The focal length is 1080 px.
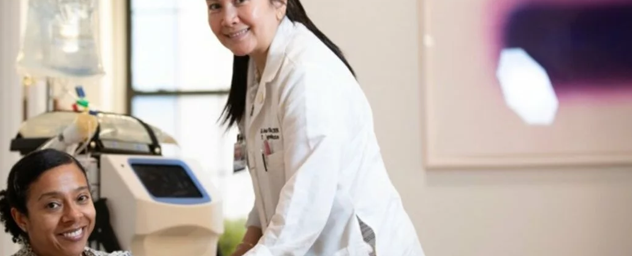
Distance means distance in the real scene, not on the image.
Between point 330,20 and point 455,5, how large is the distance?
434mm

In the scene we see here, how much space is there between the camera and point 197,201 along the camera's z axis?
8.59 feet

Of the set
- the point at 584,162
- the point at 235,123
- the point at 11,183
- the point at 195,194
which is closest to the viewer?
the point at 11,183

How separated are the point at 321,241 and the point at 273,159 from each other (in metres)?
0.16

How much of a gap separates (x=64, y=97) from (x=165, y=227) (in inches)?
58.2

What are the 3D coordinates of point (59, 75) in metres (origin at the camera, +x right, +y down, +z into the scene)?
(-0.73, -0.15, 3.09)

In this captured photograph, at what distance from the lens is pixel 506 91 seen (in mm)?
3705

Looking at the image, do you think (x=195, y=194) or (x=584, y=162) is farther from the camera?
(x=584, y=162)

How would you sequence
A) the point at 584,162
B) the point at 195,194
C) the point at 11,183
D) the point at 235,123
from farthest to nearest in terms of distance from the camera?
the point at 584,162 → the point at 195,194 → the point at 235,123 → the point at 11,183

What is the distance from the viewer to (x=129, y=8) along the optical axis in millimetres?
4976

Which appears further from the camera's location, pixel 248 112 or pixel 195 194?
pixel 195 194

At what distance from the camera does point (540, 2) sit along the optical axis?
3.72 m

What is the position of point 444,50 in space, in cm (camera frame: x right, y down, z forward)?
(44, -27, 371)

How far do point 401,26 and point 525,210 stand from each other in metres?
0.76

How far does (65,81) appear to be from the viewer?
3.28m

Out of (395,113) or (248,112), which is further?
(395,113)

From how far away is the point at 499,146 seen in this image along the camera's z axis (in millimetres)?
3692

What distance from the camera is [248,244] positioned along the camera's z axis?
194 cm

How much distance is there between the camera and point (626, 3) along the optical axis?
147 inches

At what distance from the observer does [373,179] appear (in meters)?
1.80

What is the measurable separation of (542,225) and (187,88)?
1.93 m

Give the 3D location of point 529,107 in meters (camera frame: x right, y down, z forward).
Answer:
(0.74, -0.07, 3.71)

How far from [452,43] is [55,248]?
2262 mm
